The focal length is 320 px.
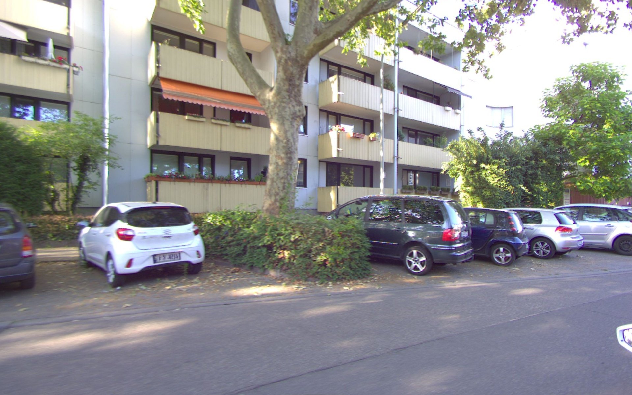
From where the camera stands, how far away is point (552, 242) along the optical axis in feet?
31.6

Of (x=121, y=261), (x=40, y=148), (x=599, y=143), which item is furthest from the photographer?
(x=599, y=143)

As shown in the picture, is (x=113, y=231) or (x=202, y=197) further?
(x=202, y=197)

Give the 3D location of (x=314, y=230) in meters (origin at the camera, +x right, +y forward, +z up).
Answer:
(-0.08, 6.86, -0.61)

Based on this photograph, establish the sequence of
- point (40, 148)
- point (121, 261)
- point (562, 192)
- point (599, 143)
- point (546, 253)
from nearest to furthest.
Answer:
point (121, 261) → point (546, 253) → point (40, 148) → point (599, 143) → point (562, 192)

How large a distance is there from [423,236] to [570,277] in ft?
11.7

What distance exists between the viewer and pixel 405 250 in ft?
25.2

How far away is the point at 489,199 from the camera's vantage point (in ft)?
53.5

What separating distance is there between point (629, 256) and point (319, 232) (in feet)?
35.0

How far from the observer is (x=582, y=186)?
1710 centimetres

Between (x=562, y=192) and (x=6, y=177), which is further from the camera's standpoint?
(x=562, y=192)

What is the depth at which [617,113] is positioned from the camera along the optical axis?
16870 millimetres

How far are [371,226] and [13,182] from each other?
36.7 ft

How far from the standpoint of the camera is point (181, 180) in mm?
13835

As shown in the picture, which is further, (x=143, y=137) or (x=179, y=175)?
(x=143, y=137)

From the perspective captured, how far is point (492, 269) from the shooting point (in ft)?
26.9

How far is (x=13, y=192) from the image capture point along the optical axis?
10.1m

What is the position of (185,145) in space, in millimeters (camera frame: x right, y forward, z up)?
(-5763, 14047, 2251)

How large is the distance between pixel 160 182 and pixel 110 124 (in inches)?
126

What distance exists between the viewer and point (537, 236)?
10085 millimetres

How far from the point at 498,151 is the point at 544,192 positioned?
12.1 ft

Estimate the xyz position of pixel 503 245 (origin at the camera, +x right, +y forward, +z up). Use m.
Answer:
(4.87, 8.53, -1.14)

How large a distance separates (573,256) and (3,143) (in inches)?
725
